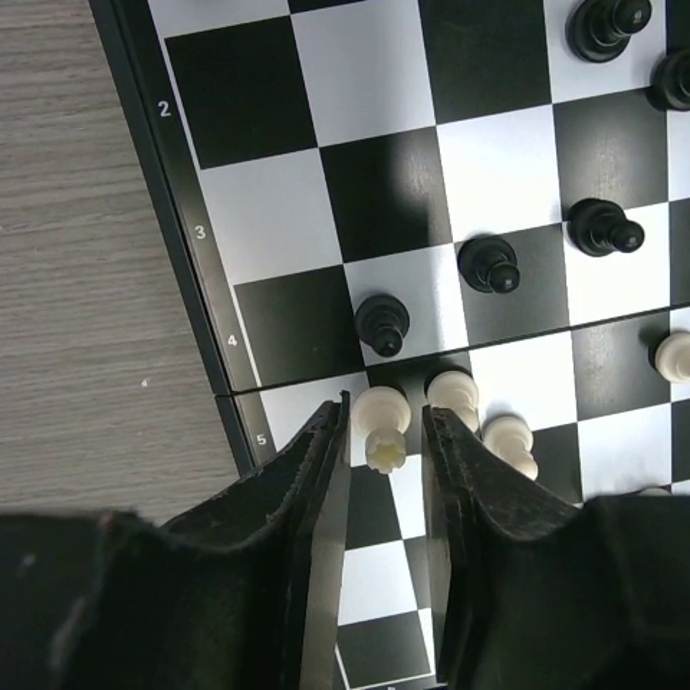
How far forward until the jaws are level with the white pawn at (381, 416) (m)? 0.006 meters
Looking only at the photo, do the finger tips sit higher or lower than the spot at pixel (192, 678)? higher
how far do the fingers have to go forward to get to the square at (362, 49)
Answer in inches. 2.6 inches
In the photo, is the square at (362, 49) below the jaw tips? no
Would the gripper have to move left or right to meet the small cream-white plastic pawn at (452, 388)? right
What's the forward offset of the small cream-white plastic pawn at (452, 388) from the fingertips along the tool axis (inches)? 0.6 inches
